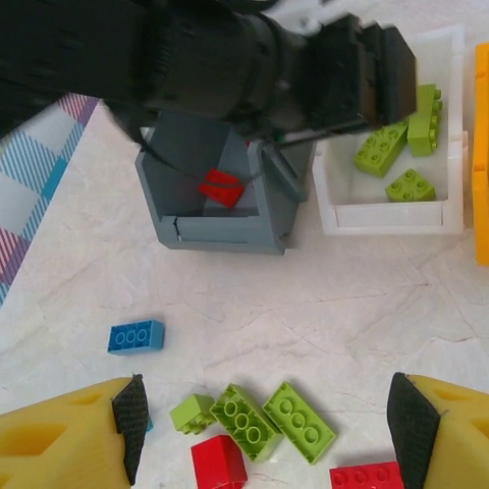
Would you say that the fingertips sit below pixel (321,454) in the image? No.
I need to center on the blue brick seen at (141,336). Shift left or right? For the blue brick seen at (141,336), it's left.
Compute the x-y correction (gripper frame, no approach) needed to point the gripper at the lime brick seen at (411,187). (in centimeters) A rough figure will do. To line the gripper up with the lime brick seen at (411,187) in its own frame, it should move 14 centimeters to the right and 4 centimeters down.
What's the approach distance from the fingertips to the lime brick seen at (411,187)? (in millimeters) 286 millimeters ahead.
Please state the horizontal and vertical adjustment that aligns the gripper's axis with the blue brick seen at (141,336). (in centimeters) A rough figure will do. Move 14 centimeters to the left and 22 centimeters down.
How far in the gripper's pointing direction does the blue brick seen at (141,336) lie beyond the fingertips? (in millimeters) Approximately 289 millimeters.
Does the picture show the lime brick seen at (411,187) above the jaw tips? Yes.
